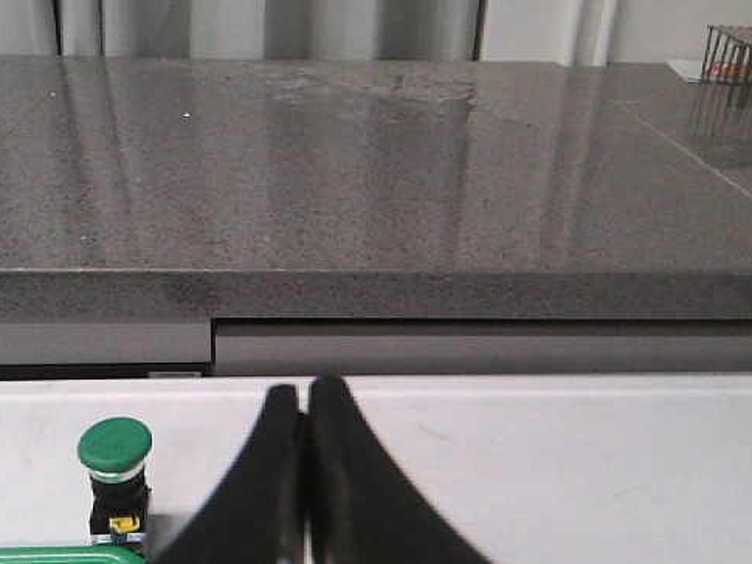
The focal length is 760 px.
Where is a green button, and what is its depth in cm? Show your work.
Location: (115, 445)
Opposite edges: (79, 444), (151, 444)
Size in pixels = 151 - 79 = 72 px
Actual size: about 3.7 cm
Distance from the camera = focal length * actual size / size in pixels = 760 * 3.7 / 72 = 39.1 cm
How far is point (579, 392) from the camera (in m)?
0.573
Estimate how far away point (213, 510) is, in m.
0.079
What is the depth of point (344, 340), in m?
0.575
